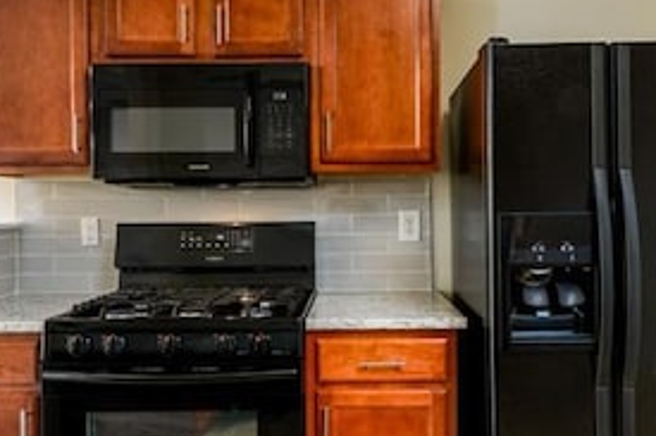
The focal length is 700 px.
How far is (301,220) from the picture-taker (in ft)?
9.38

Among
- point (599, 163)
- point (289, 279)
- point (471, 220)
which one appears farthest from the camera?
point (289, 279)

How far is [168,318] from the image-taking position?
7.12ft

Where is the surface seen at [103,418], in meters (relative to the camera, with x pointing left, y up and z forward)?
(0.69, -0.62, 2.19)

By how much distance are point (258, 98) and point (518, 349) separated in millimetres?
1239

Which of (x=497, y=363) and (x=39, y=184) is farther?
(x=39, y=184)

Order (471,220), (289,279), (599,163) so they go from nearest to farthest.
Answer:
(599,163), (471,220), (289,279)

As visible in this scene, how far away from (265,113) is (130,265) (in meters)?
0.86

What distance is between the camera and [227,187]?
2.77m

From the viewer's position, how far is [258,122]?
8.24 ft

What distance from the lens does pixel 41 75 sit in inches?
101

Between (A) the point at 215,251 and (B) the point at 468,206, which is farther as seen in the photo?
(A) the point at 215,251

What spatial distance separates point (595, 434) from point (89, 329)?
4.96 ft

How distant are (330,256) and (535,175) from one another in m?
1.12

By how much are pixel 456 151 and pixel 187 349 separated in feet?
3.94

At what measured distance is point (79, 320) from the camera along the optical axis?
86.3 inches

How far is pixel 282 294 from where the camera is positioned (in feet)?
8.52

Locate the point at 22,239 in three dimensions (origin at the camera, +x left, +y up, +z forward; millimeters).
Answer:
(1248, -87, 2920)

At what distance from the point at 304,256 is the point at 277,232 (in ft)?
0.47

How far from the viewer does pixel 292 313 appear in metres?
2.24

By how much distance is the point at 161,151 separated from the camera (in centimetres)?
252

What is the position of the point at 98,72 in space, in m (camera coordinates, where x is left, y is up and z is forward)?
(0.81, 0.52, 2.52)

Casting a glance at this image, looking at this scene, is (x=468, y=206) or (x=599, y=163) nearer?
(x=599, y=163)
